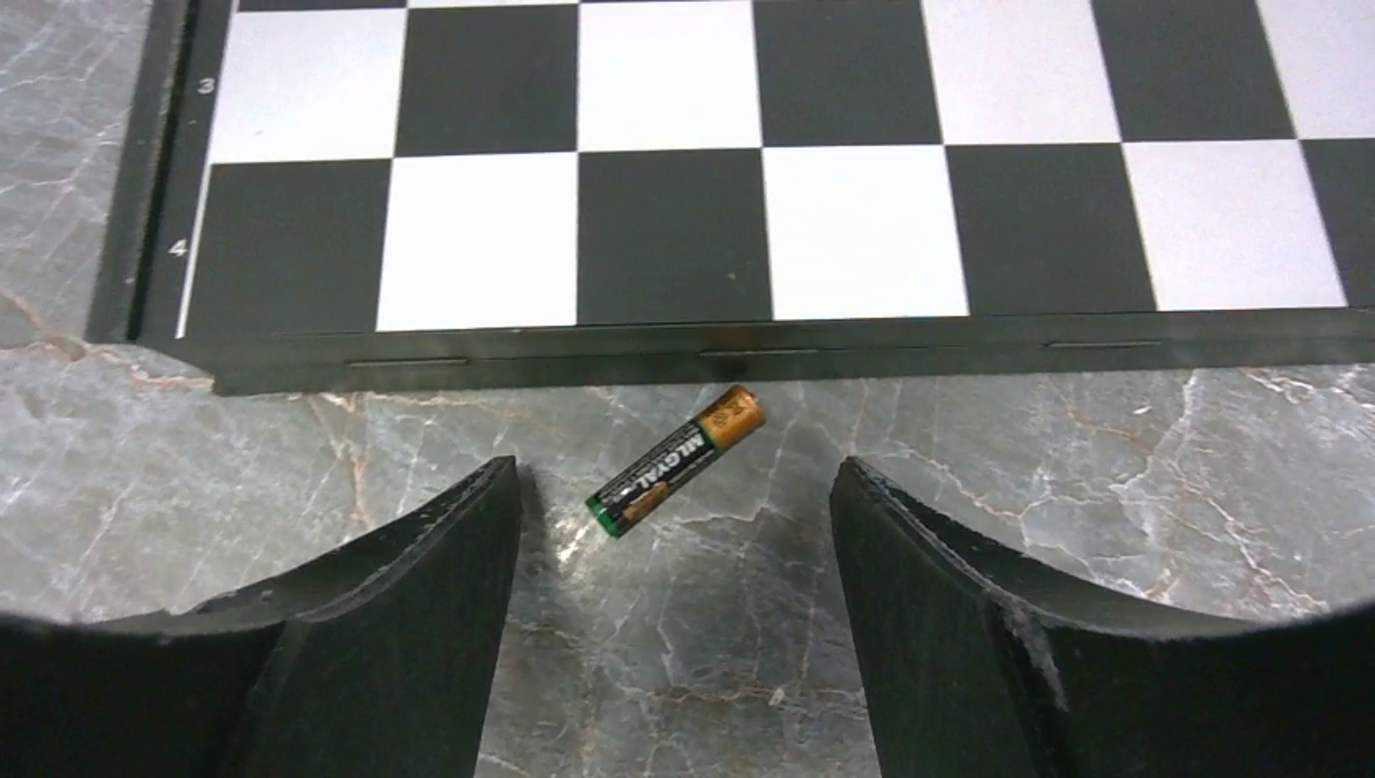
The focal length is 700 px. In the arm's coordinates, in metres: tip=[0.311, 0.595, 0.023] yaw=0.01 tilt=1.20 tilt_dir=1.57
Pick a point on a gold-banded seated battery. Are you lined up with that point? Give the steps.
Gold-banded seated battery: at (719, 428)
Where the gripper would land if lowered vertically: (676, 470)
Gap right in the image: about 0.009 m
Gap up in the image: about 0.008 m
Image right, in the arm's axes = (cos(yaw), sin(yaw)) = (cos(0.01), sin(0.01)) = (1.000, 0.010)
Image up, in the arm's axes = (-sin(yaw), cos(yaw)) = (-0.010, 1.000)
Move = gap right * image right + gap up * image up = 0.009 * (1.000, 0.010) + 0.008 * (-0.010, 1.000) = (0.009, 0.008) m
Target = tip + move = (0.311, 0.595) + (0.009, 0.008) = (0.320, 0.603) m
Distance to move = sqrt(0.009^2 + 0.008^2) = 0.012 m
Lined up (within 0.02 m)? 0.012 < 0.02, so yes
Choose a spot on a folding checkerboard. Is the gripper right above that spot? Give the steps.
Folding checkerboard: at (461, 193)
Where the gripper would land if lowered vertically: (676, 470)
Gap right in the image: about -0.041 m
Gap up in the image: about 0.045 m
Image right, in the arm's axes = (cos(yaw), sin(yaw)) = (cos(0.01), sin(0.01)) = (1.000, 0.010)
Image up, in the arm's axes = (-sin(yaw), cos(yaw)) = (-0.010, 1.000)
Move = gap right * image right + gap up * image up = -0.041 * (1.000, 0.010) + 0.045 * (-0.010, 1.000) = (-0.041, 0.045) m
Target = tip + move = (0.311, 0.595) + (-0.041, 0.045) = (0.270, 0.640) m
Distance to move = sqrt((-0.041)^2 + 0.045^2) = 0.061 m
Lined up (within 0.02 m)? 0.061 >= 0.02, so no
